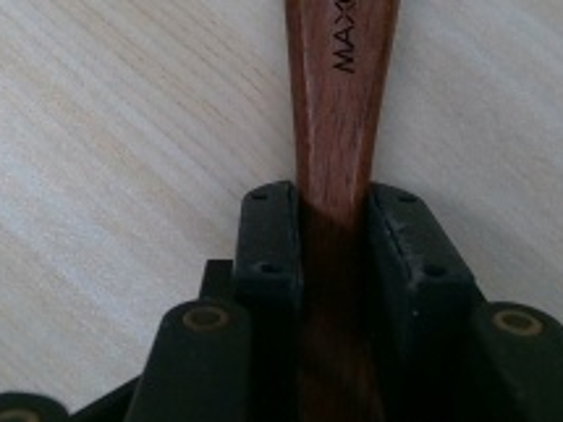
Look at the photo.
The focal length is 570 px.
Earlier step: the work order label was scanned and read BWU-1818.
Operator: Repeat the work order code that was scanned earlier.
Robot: The scanned work order code was BWU-1818.
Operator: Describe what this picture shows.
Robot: Two black gripper jaws are closed around a reddish-brown wooden handle with dark lettering, above a pale wood-grain surface.
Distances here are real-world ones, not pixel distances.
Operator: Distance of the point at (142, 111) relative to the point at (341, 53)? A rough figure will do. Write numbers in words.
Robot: Five centimetres.
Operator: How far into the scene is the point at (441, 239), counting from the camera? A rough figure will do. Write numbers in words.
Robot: Eight centimetres.
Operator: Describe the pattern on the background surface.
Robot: It has fine diagonal streaks that look like wood grain.
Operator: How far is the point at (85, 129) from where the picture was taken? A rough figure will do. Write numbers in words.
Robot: Eleven centimetres.
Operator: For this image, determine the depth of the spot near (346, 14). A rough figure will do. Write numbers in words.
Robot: Eight centimetres.
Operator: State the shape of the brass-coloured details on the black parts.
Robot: Round, like rings
